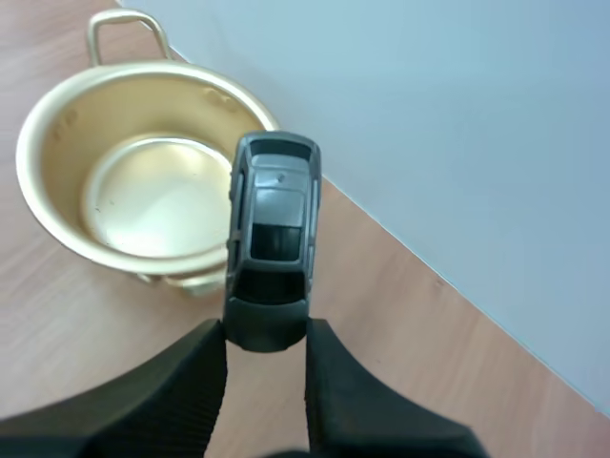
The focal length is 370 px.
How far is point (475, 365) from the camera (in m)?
0.312
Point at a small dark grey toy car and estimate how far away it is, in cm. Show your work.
Pixel: (271, 239)
Opposite edges: (266, 350), (278, 131)
Apparent size = sqrt((278 - 266)^2 + (350 - 131)^2) = 219 px
Real size: about 6.6 cm
Distance = focal length * real size / apparent size = 370 * 6.6 / 219 = 11.2 cm
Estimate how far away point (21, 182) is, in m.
0.207
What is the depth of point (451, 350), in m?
0.312
